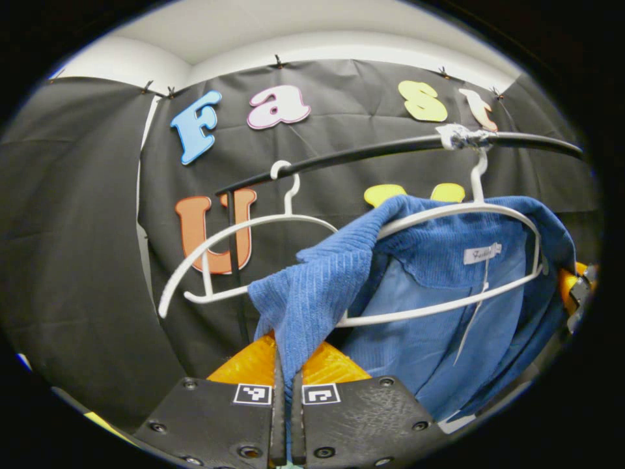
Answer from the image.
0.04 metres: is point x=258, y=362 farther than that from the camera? yes
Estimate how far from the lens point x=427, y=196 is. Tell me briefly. Looks like 0.547 metres.
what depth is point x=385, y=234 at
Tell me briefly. Estimated at 0.157 metres.
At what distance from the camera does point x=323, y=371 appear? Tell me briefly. Estimated at 0.080 metres.
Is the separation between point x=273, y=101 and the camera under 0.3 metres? no
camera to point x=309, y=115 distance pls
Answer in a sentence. That's 0.558 metres.
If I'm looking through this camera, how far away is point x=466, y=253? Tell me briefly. Approximately 0.154 metres.
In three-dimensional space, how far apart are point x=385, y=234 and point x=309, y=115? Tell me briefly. approx 0.586 metres
